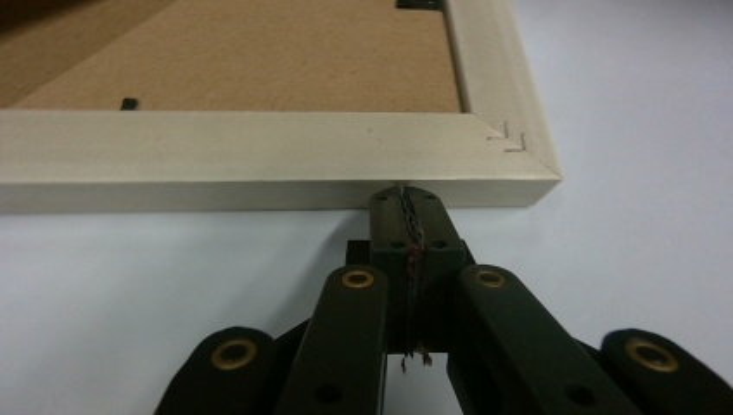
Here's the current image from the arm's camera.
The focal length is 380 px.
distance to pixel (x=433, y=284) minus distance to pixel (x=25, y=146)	-0.028 m.
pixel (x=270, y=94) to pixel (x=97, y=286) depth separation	0.038 m.
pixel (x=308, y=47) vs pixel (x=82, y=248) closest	Pixel (x=82, y=248).
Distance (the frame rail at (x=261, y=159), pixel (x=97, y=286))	0.070 m.
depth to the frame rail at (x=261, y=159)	0.132 m.
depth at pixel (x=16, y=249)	0.130 m.
